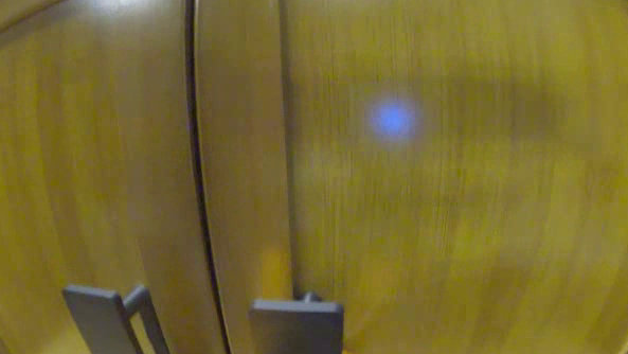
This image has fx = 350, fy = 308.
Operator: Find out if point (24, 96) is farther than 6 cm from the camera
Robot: Yes
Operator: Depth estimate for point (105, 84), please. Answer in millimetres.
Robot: 116 mm
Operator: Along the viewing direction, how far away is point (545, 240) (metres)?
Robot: 0.114 m
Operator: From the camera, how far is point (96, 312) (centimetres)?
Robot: 9.8 cm
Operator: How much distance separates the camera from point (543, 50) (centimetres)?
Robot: 9.8 cm
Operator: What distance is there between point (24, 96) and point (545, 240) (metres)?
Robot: 0.251 m
